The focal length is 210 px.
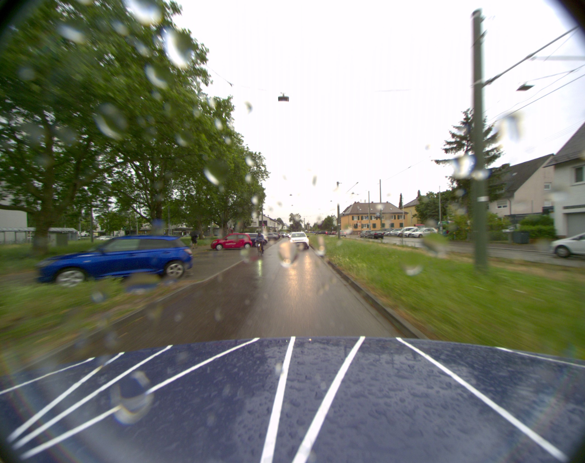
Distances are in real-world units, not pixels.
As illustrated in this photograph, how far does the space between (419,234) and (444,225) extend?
8.45m

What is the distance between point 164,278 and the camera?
7613mm

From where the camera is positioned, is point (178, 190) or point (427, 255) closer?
point (427, 255)

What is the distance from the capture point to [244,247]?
729 inches

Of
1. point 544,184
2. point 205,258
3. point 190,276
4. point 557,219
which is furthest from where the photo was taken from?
point 544,184

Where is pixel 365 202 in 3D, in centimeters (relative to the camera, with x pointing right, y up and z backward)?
(2560, 1117, -7331)

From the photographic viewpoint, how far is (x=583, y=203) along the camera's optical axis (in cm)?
1503

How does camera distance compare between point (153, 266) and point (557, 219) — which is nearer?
point (153, 266)

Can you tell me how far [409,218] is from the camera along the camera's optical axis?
3038 inches

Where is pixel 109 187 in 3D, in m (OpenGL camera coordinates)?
(-17.92, 4.47, -20.02)

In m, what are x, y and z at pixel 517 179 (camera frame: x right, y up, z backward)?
(41.10, 9.96, -37.69)

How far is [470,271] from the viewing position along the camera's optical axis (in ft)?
20.4

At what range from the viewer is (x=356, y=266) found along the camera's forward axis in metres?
7.68

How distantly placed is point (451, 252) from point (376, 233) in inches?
936

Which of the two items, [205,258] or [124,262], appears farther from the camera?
[205,258]

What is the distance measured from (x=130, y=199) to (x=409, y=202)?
84.9 m

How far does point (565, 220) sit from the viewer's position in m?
16.2

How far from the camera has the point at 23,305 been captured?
415cm

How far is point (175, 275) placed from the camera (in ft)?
22.5

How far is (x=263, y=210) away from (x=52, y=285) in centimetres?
3802

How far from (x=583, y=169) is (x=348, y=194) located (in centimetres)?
1719

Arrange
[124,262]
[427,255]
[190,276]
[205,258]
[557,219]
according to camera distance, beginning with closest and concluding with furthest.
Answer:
[124,262] → [190,276] → [427,255] → [205,258] → [557,219]

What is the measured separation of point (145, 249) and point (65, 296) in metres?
2.21
